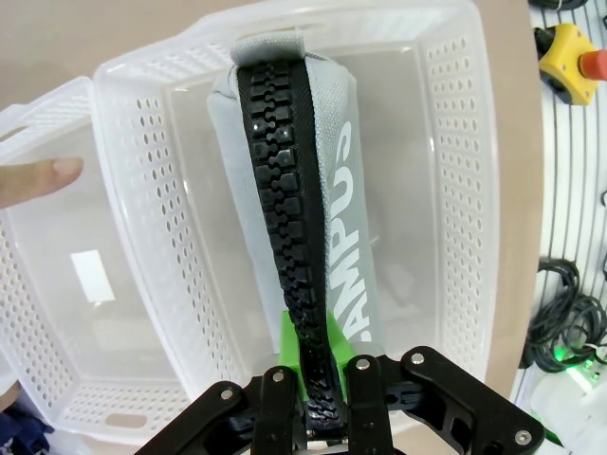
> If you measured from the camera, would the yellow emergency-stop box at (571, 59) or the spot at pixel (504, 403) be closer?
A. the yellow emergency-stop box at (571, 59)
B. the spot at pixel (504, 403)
B.
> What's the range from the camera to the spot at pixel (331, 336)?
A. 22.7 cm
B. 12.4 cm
B.
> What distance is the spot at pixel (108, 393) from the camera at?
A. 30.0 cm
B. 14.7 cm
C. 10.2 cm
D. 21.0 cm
A.
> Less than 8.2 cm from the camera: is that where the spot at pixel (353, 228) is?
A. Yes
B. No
B.
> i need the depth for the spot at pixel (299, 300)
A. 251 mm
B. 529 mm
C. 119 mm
C.
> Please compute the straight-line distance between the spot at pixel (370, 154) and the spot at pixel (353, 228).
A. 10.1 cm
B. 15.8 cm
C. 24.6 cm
A.
